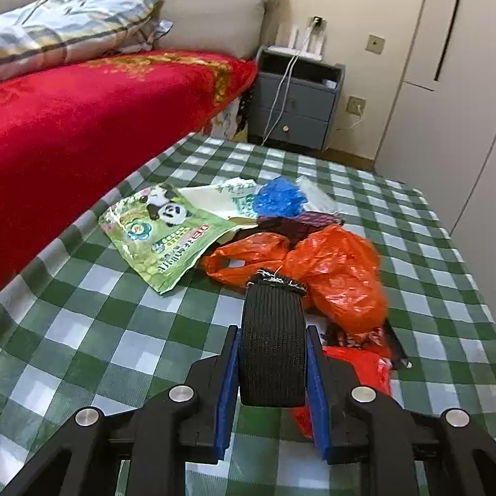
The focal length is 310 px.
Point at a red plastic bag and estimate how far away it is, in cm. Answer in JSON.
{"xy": [263, 249], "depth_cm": 25.0}
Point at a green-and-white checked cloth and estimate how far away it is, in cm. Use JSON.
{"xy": [77, 332], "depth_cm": 19.4}
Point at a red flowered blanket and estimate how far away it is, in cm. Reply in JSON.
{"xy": [37, 173], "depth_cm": 21.0}
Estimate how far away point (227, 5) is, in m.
0.93
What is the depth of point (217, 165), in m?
0.47
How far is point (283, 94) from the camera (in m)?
1.08
